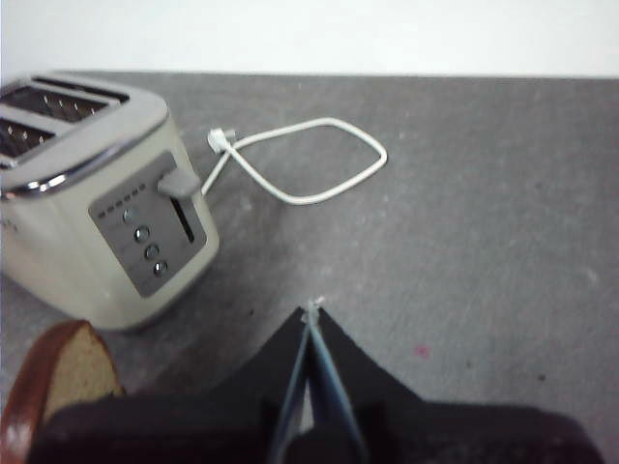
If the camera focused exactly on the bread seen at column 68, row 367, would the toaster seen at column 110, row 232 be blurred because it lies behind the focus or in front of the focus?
behind the focus
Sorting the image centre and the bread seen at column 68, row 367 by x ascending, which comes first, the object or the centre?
the object
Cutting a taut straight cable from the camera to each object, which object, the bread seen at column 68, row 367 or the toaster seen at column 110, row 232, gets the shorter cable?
the bread
